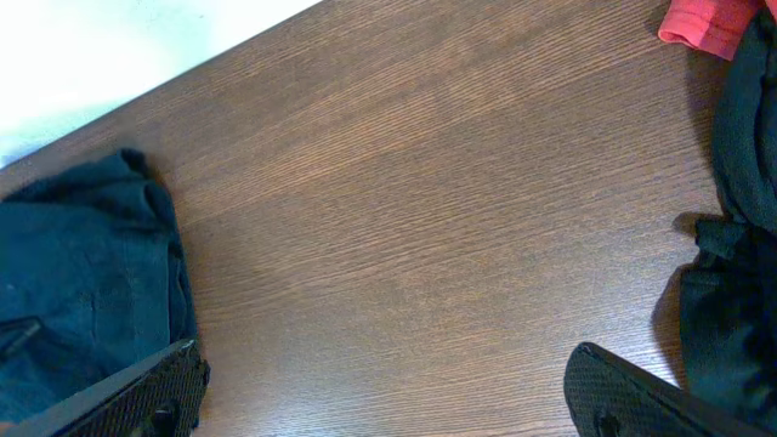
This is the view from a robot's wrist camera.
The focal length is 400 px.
Q1. Gripper needs to face the red cloth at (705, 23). What's the shift across and up/down (cm)?
A1. The in-plane displacement between the gripper axis and the red cloth amounts to 21.7 centimeters to the right and 8.1 centimeters up.

